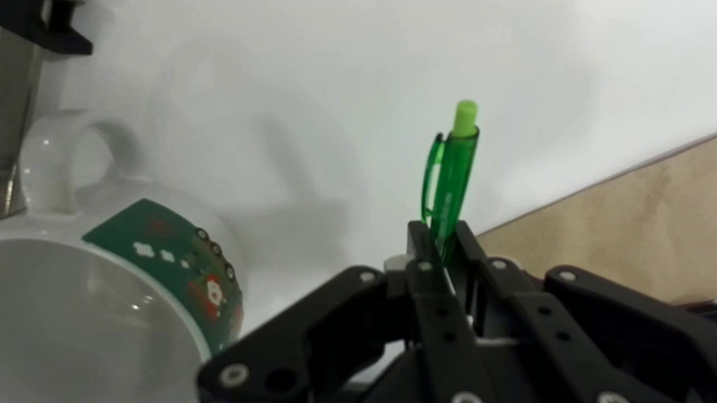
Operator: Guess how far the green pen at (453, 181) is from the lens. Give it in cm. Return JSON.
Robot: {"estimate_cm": 17.1}
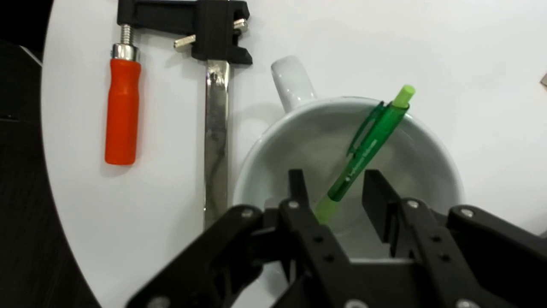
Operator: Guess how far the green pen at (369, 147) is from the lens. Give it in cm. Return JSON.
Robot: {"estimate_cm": 17.8}
